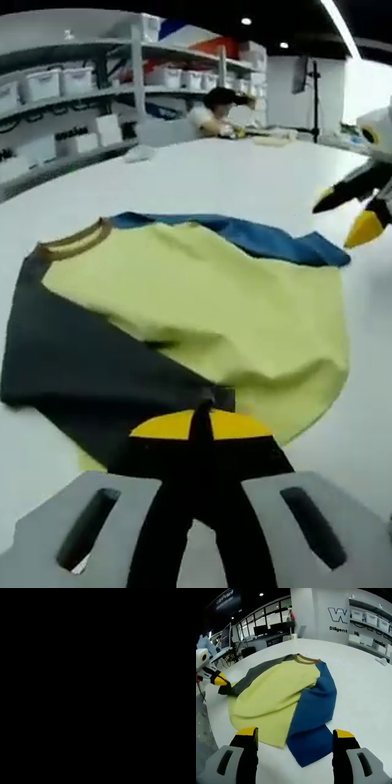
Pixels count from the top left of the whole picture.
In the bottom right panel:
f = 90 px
How far away does the spot at pixel column 314, row 645 sit from the point where this was shot?
68.7cm
Range to the blue sleeve at column 314, row 714?
17.9cm
Which is further off, the spot at pixel column 229, row 679 or the spot at pixel column 288, row 679?
the spot at pixel column 229, row 679
Need depth of the spot at pixel column 353, row 712 from the camera.
17.7cm
Can you tell if the spot at pixel column 327, row 712 is more than 40cm away from the camera?
no
